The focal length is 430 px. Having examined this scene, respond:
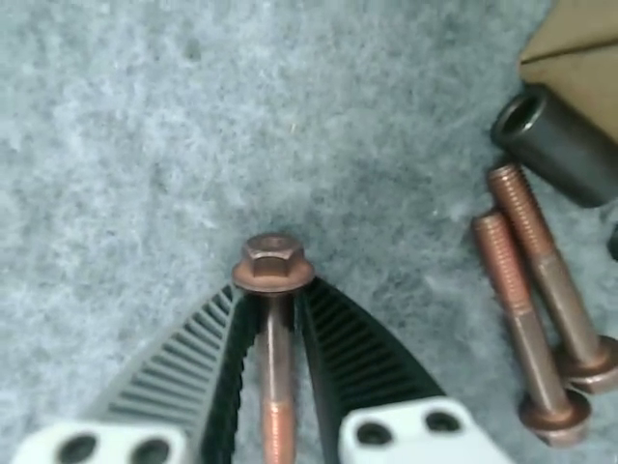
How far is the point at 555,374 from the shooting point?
0.421 feet

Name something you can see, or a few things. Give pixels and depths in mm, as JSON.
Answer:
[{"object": "sleeve", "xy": [555, 145], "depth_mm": 111}, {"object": "copper bolt", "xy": [272, 264], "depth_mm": 107}]

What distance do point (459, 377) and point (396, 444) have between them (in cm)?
6.9

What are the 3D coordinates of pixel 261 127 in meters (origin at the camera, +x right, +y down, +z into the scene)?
(-0.012, -0.029, 0.117)

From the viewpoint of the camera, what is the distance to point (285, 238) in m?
0.11

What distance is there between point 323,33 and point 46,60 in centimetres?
7.2

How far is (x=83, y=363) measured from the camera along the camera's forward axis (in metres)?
0.13

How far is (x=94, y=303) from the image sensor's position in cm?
12.3

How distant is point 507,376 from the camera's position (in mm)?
132

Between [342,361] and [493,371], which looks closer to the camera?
[342,361]

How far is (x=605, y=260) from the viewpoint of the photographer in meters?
0.13

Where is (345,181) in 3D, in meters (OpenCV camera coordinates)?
(0.011, -0.015, 0.121)

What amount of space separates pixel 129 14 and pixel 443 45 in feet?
0.27

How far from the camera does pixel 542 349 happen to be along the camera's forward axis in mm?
127

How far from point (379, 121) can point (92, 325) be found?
0.323 feet

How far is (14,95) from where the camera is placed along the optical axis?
113 mm
